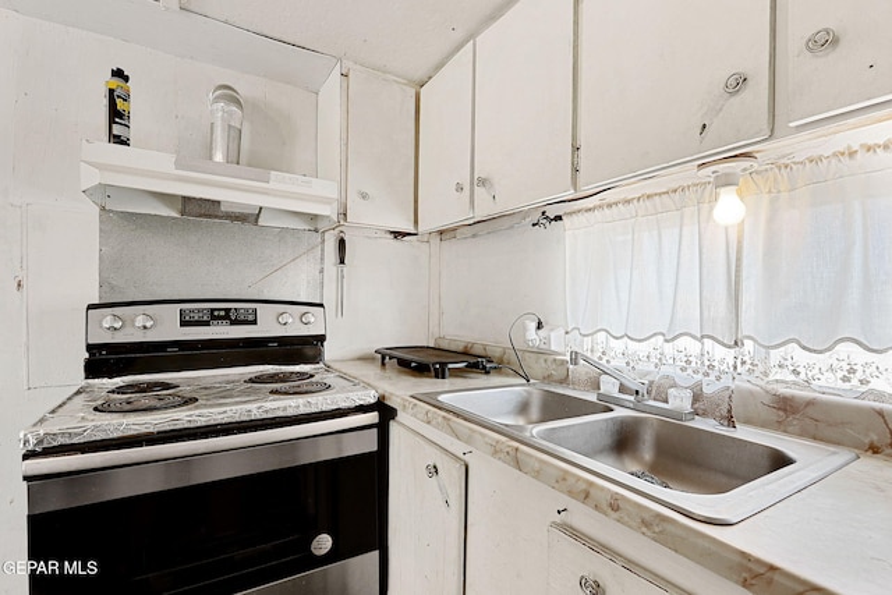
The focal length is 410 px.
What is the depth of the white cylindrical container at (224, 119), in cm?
157.0
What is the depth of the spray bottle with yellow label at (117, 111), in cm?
136.8
